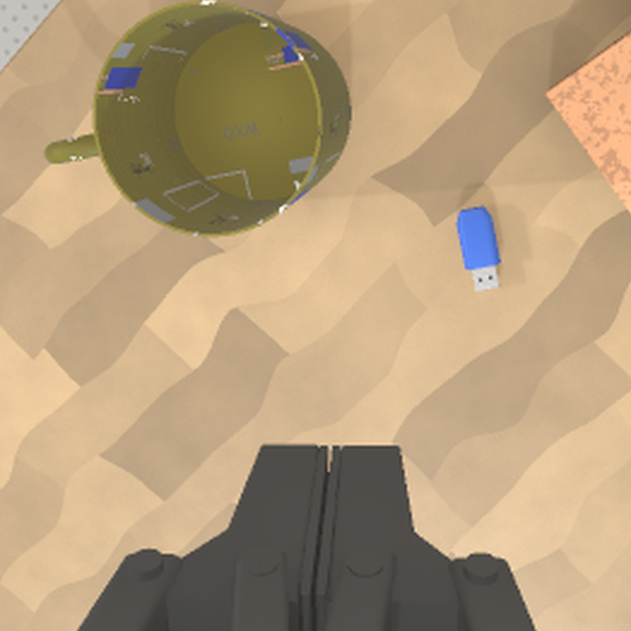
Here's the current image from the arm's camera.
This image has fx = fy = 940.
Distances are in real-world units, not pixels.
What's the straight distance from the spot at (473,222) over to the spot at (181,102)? Roughly 16.1 cm.
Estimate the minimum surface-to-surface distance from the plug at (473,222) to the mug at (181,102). Roughly 6.7 cm.
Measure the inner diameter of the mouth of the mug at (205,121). Roughly 9.3 cm.
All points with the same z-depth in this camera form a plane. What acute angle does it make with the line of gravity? Roughly 73°.
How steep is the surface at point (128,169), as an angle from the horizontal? Roughly 89°.
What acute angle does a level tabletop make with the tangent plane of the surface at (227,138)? Roughly 0°.
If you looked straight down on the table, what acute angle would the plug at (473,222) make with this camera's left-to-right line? Roughly 77°.
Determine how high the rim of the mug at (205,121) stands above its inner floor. Roughly 9.6 cm.
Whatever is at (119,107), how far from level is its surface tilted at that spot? Roughly 89°.
